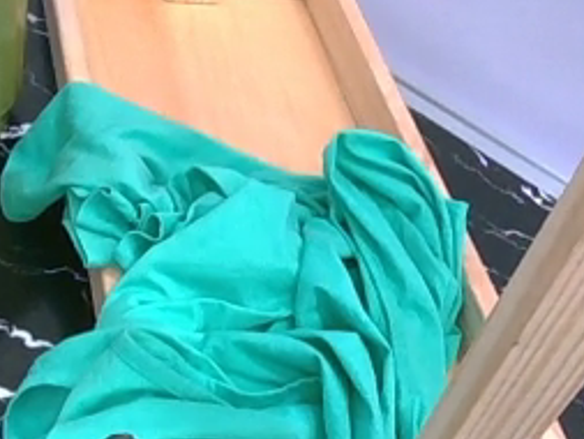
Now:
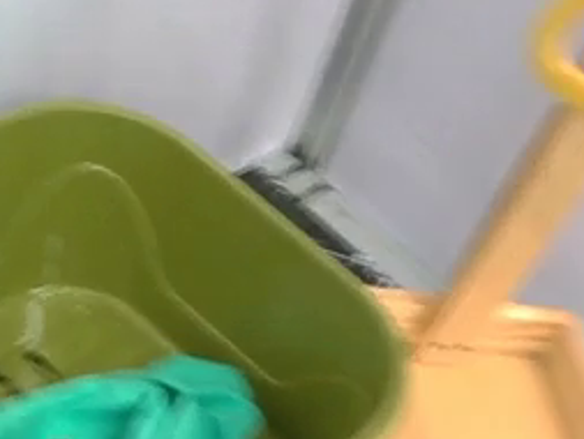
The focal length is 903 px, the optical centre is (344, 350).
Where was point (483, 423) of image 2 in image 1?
[235, 46]
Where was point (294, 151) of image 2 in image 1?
out of view
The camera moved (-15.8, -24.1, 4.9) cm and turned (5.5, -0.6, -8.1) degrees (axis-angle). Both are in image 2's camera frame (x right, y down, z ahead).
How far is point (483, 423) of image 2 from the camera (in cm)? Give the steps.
Same point in image 1: (235, 46)
Lens distortion: small
With the camera's turn undone = (235, 46) rotated by (-5.5, 0.6, 8.1) degrees = (284, 129)
Disparity in y = 129 - 423 = -294 px
Pixels from centre = 129 - 350 = -221 px
Depth = (focal length * move down - pixels from centre * move ahead) / disparity = (903 * (-24.1) - (-221) * 4.9) / (-294) = (-21762.3 - (-1082.9)) / (-294) = -20679.4 / (-294) = 70.3 cm
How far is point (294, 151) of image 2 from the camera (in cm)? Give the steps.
Same point in image 1: out of view, so can't triangulate
Depth ~ 88.2 cm
